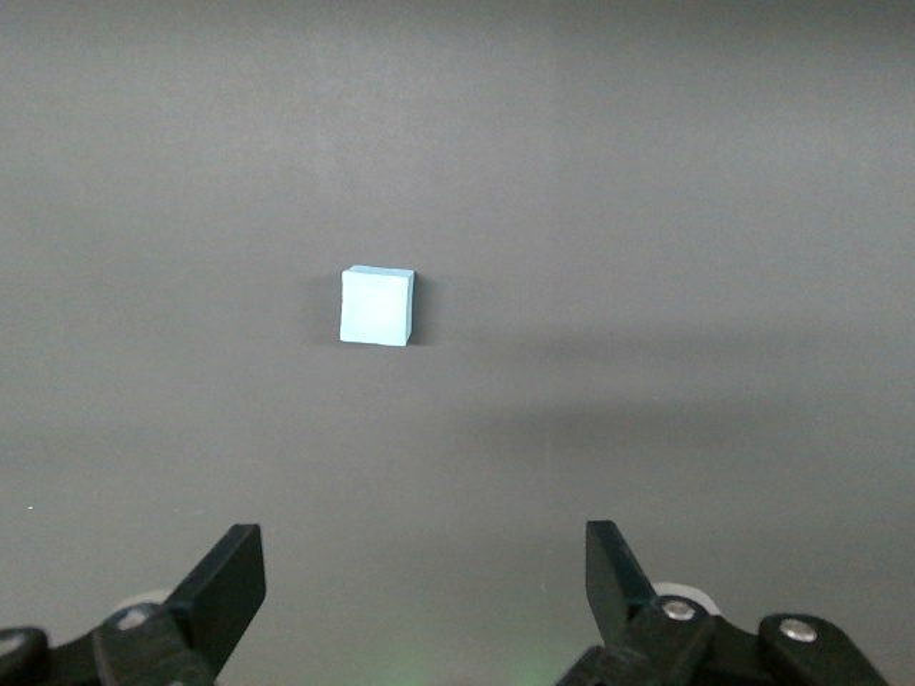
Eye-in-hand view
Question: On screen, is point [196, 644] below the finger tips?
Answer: Yes.

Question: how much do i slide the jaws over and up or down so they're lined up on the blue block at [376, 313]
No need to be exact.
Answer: Left 6 cm, up 6 cm.

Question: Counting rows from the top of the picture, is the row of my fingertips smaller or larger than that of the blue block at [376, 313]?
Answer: Larger.

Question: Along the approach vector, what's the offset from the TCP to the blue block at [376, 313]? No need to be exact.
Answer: Roughly 33 cm.

